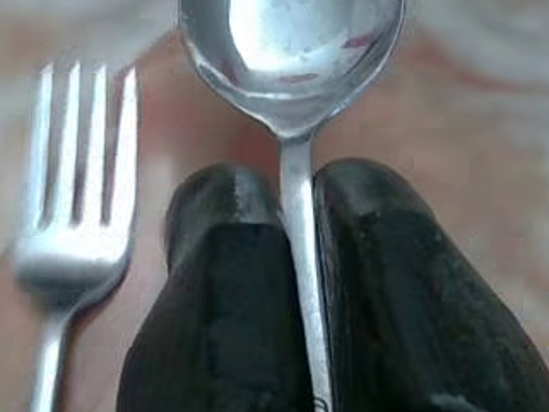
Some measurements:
point (72, 135) depth from viewpoint: 0.15 metres
measured depth of point (371, 265): 0.07 metres
Distance (point (127, 294), point (363, 70)): 0.06 metres
depth reading for point (101, 231): 0.14 metres
point (127, 294) depth value: 0.13 metres
